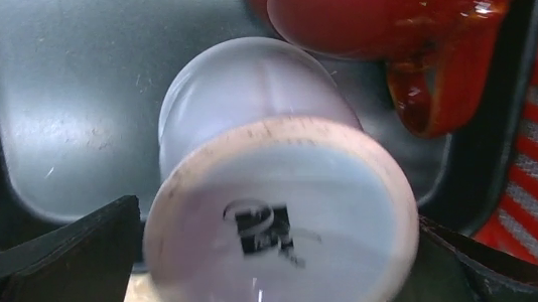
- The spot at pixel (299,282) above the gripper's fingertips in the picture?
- No.
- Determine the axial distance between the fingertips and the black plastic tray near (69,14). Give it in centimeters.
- Roughly 6.5 centimeters ahead of the tips.
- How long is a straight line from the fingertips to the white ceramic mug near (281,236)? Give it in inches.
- 2.2 inches.
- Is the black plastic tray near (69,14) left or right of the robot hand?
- Hmm, left.
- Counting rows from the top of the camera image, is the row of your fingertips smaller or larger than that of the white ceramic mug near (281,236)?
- The row number is smaller for the fingertips.
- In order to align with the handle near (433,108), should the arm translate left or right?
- Right.
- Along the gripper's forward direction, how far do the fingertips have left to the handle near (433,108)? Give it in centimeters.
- 1.9 centimeters forward.
